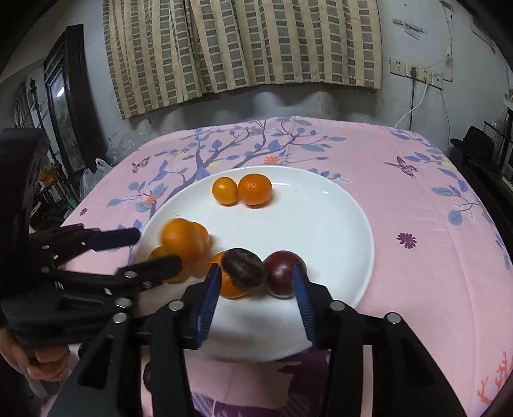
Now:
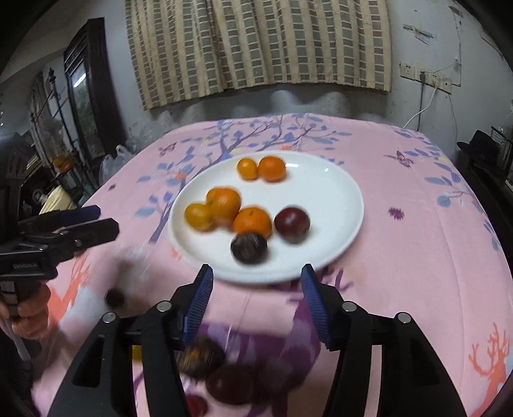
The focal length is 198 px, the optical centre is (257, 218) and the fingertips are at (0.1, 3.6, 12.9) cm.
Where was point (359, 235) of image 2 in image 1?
[371, 279]
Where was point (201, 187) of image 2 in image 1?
[172, 215]
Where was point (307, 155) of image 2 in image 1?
[297, 170]
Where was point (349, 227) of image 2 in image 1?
[357, 269]
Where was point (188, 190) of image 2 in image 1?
[158, 218]
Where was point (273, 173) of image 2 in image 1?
[257, 195]
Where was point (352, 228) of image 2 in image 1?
[363, 272]
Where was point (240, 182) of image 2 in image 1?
[218, 208]
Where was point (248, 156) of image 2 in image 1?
[227, 174]
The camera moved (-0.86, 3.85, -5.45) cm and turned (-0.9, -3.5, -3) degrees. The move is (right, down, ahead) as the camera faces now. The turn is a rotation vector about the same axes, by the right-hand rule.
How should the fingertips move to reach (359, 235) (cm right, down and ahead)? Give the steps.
In image 1: (371, 279)
Lens distortion: too large to triangulate
Estimated depth ≈ 21.6 cm
Right of the camera ≈ 12.3 cm
Down from the camera ≈ 2.1 cm
From the fingertips = (right, down, depth) − fingertips = (12.3, 2.1, 21.6) − (0.1, 3.6, 12.9) = (12.2, -1.5, 8.7) cm
Would closing now pinch that exact spot? no
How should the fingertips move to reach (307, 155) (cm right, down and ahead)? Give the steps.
In image 1: (297, 170)
Lens distortion: too large to triangulate
Estimated depth ≈ 31.6 cm
Right of the camera ≈ 8.4 cm
Down from the camera ≈ -10.6 cm
From the fingertips = (right, down, depth) − fingertips = (8.4, -10.6, 31.6) − (0.1, 3.6, 12.9) = (8.3, -14.2, 18.7) cm
Would closing now pinch that exact spot? no
